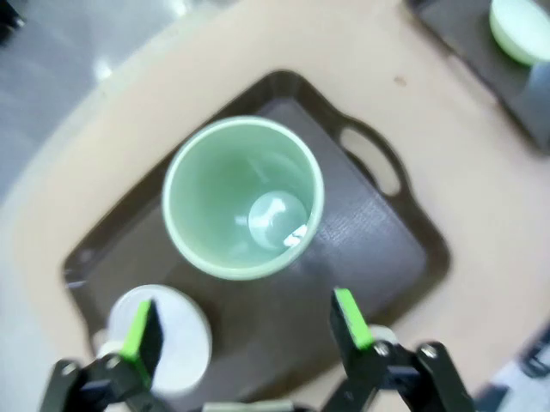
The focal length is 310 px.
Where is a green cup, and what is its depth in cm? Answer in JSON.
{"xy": [232, 196], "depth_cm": 26.5}
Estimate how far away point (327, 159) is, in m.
0.318
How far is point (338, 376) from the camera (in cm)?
29.8
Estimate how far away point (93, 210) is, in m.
0.367
